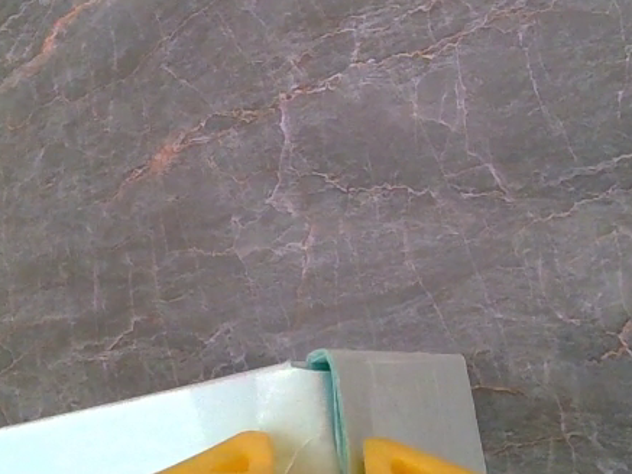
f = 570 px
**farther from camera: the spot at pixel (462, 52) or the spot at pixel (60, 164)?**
the spot at pixel (60, 164)

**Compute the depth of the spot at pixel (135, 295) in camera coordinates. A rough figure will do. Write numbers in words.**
twenty-four centimetres

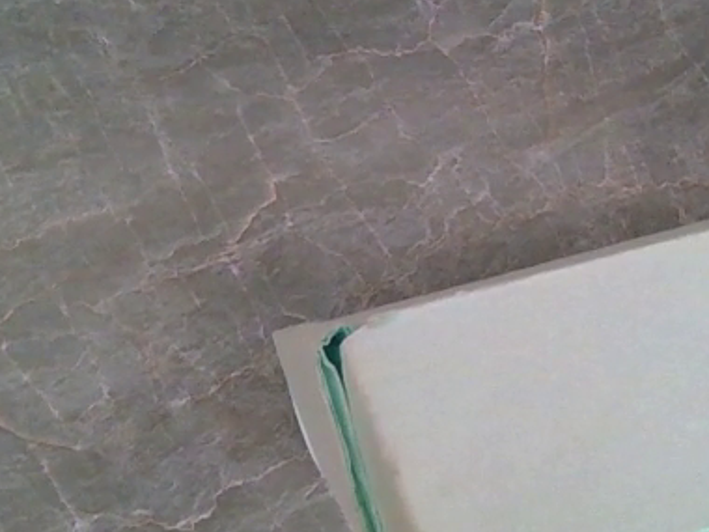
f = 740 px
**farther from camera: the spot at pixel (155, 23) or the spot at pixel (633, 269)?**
the spot at pixel (155, 23)

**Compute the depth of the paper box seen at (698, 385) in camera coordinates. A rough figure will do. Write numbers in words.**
ten centimetres

